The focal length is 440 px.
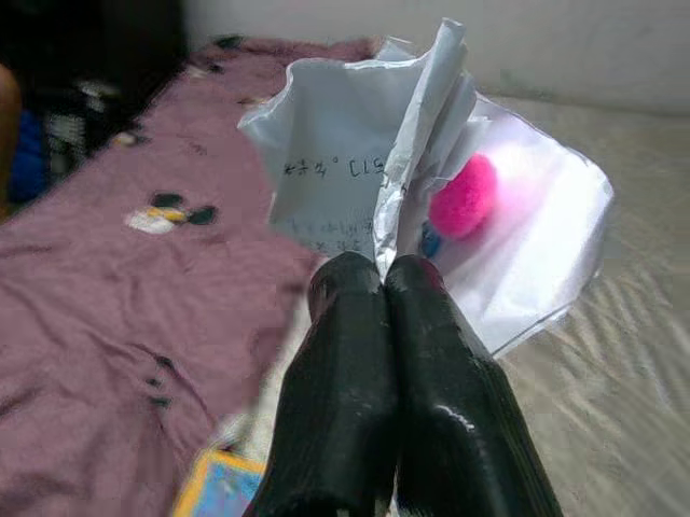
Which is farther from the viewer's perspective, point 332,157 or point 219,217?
point 219,217

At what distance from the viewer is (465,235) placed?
13.8cm

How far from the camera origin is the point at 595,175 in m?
0.12

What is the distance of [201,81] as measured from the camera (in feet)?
3.68

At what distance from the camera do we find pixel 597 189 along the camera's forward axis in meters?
0.11

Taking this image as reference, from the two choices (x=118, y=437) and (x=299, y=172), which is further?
(x=118, y=437)

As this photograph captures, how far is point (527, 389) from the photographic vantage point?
1.624ft

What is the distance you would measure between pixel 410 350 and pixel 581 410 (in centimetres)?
50.4

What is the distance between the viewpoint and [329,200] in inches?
4.94

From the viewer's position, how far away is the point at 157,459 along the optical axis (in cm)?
38.2

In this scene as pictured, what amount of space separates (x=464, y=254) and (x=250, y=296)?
440 mm

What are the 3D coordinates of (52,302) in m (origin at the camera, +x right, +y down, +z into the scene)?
(-0.356, 0.058, 0.530)

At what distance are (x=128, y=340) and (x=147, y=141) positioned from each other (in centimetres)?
53.7

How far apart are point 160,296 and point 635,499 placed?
0.55 metres

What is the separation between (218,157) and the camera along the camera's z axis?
0.83 meters

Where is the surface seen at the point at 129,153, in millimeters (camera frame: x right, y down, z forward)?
(-419, -195, 846)

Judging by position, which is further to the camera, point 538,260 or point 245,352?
point 245,352
